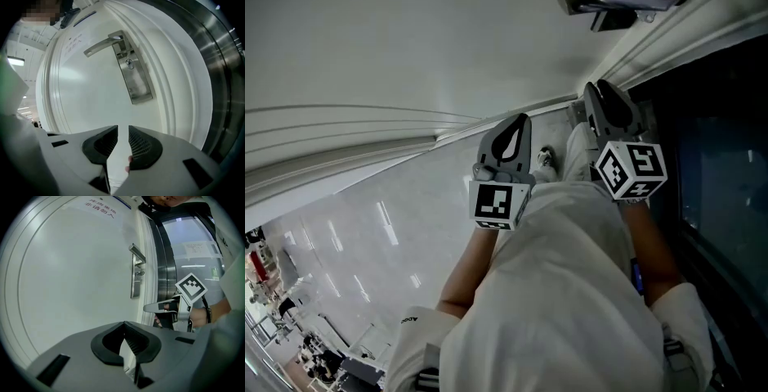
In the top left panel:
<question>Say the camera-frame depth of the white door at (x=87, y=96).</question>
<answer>Roughly 22.5 cm from the viewpoint.</answer>
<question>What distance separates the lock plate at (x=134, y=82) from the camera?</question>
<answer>Roughly 18.1 cm from the viewpoint.</answer>
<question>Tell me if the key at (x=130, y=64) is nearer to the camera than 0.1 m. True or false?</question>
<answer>false</answer>
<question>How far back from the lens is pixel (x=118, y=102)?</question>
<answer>20.4 cm from the camera.</answer>
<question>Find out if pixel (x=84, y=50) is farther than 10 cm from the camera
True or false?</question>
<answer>true</answer>
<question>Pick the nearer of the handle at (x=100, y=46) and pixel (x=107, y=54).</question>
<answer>The handle at (x=100, y=46) is nearer.</answer>
